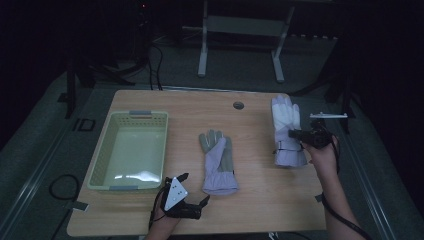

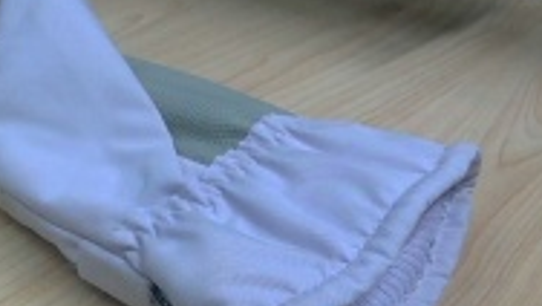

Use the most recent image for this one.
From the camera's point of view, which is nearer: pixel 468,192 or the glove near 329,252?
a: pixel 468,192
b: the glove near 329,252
b
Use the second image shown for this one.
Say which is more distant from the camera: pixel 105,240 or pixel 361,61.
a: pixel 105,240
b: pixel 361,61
b
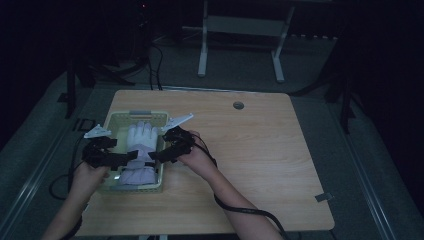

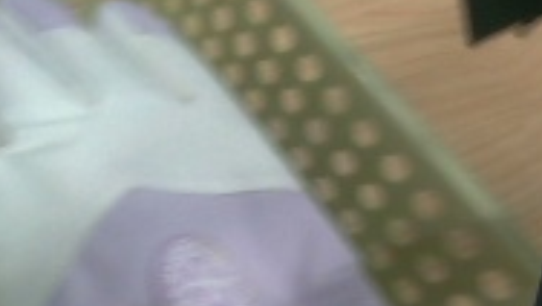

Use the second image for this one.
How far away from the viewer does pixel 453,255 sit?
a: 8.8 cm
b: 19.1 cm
b
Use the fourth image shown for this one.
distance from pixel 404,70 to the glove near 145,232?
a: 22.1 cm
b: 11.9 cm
a
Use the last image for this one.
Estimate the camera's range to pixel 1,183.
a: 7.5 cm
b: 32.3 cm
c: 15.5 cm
c
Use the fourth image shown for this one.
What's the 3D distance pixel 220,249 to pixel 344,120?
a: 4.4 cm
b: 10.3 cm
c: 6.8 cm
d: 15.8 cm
c
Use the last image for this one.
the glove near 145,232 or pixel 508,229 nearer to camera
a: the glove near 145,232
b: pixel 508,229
a
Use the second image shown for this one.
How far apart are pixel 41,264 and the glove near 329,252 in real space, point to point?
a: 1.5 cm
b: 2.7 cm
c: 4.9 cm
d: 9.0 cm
d
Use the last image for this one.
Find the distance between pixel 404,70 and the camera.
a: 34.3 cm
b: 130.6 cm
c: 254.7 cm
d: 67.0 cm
a
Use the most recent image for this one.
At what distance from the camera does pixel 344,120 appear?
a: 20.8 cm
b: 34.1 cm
a
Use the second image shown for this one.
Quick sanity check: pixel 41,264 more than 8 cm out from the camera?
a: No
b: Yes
b
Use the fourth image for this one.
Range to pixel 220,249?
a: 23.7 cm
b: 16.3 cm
b
